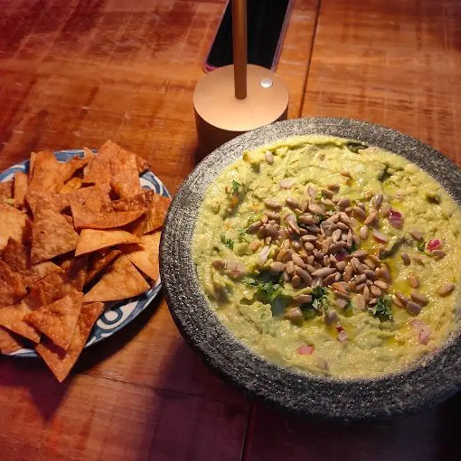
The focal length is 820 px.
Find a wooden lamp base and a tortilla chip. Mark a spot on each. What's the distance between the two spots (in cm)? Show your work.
Wooden lamp base: at (233, 110), depth ≈ 80.1 cm
Tortilla chip: at (75, 346), depth ≈ 68.9 cm
Difference in the image plane ≈ 25.2 cm
Depth difference = 80.1 - 68.9 = 11.2 cm
Straight-line distance = √(difference in the image plane² + depth difference²) = √(25.2² + 11.2²) = 27.6 cm
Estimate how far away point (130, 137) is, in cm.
87.5
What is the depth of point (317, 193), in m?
0.674
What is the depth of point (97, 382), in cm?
70.2
